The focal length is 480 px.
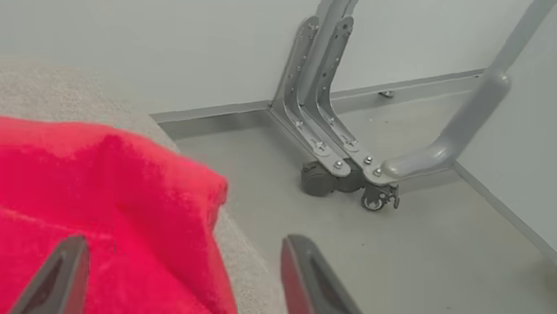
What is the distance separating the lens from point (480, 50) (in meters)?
1.147

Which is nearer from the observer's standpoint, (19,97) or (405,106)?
(19,97)

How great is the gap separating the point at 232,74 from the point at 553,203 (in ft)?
1.584

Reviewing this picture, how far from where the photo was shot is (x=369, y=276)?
0.719m

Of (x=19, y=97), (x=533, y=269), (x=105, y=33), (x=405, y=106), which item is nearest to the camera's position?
(x=19, y=97)

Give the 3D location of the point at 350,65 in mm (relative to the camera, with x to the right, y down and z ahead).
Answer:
(125, -165, 947)

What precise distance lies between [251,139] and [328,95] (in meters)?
0.152

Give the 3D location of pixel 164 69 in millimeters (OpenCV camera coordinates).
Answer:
(-173, -133, 721)

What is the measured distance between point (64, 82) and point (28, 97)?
0.108ft

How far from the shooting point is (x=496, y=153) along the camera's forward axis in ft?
2.479

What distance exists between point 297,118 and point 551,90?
0.360 m

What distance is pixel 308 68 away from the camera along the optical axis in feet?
2.808

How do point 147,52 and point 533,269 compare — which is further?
point 533,269

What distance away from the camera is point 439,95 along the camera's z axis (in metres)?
1.192

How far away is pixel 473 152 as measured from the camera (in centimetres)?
78.6

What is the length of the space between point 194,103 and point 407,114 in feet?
1.685

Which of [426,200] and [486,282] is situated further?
[426,200]

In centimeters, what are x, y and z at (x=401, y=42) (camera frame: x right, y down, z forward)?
(21.8, -21.0, 97.9)

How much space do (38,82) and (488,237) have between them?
793mm

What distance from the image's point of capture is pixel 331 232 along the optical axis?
761mm

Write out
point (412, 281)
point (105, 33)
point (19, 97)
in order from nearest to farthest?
point (19, 97) → point (105, 33) → point (412, 281)

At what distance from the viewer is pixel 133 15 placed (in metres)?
0.635

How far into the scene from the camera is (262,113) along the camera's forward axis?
92.4cm
